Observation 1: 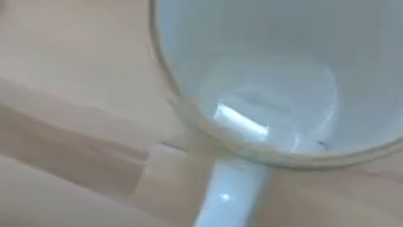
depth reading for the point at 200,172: 24.8 centimetres
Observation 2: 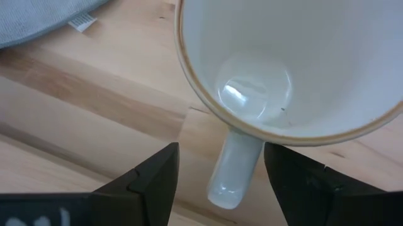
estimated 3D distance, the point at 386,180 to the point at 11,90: 37.1 centimetres
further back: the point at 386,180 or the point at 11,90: The point at 11,90
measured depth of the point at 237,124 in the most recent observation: 7.2 centimetres
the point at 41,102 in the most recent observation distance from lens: 21.0 centimetres
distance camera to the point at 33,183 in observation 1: 24.9 centimetres
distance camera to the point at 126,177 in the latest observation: 6.7 centimetres
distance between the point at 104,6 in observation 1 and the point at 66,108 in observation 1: 6.4 centimetres
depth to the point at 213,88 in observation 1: 25.1 centimetres
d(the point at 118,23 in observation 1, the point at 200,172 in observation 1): 9.8 centimetres
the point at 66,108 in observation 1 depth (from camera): 25.8 centimetres
